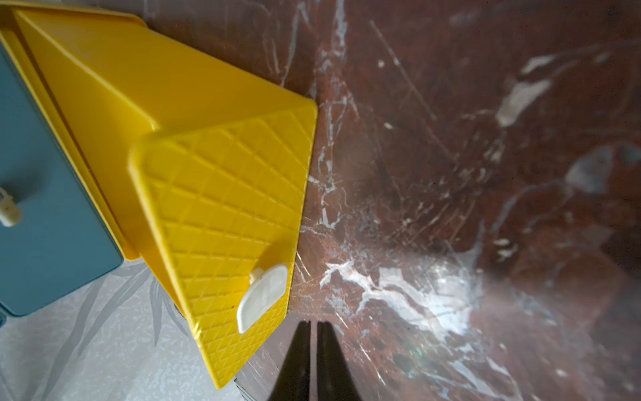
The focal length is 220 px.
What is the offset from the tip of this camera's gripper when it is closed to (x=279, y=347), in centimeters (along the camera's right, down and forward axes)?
(-3.9, 10.5, 16.3)

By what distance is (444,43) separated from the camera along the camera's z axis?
6.1 cm

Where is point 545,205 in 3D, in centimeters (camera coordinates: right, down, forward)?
(6.2, 0.1, 6.0)

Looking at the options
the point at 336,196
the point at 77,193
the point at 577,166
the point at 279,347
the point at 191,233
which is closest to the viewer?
the point at 577,166

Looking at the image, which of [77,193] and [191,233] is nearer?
[191,233]

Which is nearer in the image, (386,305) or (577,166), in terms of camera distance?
(577,166)

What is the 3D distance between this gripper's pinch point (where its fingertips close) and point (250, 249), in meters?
0.045

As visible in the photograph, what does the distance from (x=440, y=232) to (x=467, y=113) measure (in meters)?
0.039

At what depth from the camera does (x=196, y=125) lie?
6.2 centimetres

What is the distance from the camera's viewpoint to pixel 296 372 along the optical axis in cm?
6.6

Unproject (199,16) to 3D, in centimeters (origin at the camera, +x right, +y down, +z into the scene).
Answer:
(-6.3, -9.6, 12.5)

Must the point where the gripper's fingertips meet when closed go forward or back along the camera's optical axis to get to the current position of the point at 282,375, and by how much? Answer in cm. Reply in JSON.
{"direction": "back", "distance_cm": 3.0}

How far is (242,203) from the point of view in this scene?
0.292 ft

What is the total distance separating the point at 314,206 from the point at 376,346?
0.087 meters

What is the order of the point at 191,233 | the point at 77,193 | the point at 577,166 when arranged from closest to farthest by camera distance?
the point at 577,166 → the point at 191,233 → the point at 77,193

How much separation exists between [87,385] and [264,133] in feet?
2.499

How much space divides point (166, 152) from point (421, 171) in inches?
3.08

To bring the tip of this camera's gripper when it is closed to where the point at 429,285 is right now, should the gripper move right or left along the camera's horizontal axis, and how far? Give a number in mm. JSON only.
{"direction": "right", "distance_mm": 48}

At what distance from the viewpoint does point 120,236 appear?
0.210 meters

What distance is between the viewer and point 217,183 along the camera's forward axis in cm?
7.5

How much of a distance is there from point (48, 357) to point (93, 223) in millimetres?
570

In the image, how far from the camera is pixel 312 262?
0.145 meters

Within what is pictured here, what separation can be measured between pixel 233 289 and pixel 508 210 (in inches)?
4.56

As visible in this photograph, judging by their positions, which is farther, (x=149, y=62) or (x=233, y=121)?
(x=149, y=62)

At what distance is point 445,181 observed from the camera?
0.074 metres

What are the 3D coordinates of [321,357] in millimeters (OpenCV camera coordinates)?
(2, 47, 73)

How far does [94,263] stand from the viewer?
19.9cm
